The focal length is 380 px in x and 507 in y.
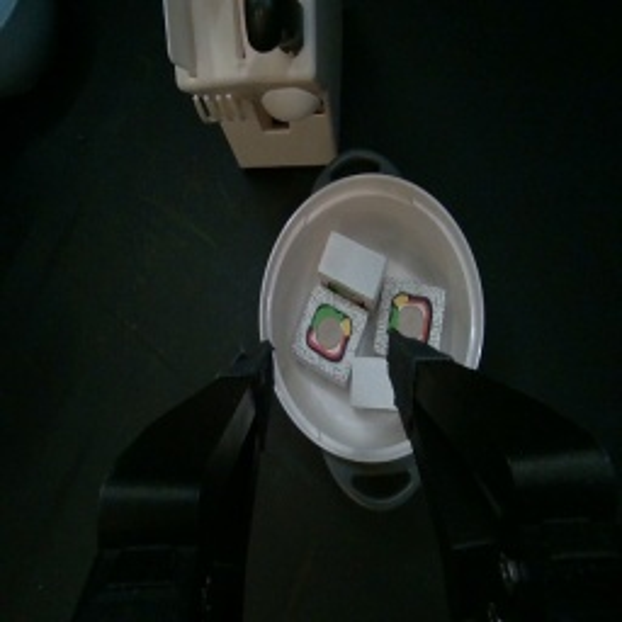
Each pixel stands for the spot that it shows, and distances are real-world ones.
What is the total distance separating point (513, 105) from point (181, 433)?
1.002 feet

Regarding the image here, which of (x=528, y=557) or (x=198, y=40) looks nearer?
(x=528, y=557)

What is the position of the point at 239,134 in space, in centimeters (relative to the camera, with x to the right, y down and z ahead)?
(-5.2, -9.7, 27.6)

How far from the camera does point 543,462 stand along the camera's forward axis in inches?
2.79

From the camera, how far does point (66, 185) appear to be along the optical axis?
1.165ft

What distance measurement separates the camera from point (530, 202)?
270mm

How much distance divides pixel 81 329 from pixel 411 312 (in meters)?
0.270

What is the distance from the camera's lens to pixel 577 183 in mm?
267

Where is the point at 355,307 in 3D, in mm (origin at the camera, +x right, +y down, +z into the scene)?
(30, -2, 254)

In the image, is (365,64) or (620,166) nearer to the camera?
(620,166)

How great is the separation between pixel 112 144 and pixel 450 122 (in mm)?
300

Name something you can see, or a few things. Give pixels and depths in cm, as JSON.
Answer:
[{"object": "white pot", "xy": [409, 244], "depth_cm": 26.0}]

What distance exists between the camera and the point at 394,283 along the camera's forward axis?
0.840 feet

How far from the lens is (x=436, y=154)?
11.45 inches

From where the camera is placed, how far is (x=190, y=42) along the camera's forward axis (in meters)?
0.195

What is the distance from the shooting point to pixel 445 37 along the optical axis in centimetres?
30.9

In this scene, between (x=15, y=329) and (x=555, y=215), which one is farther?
(x=15, y=329)

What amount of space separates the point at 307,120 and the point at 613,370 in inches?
9.13
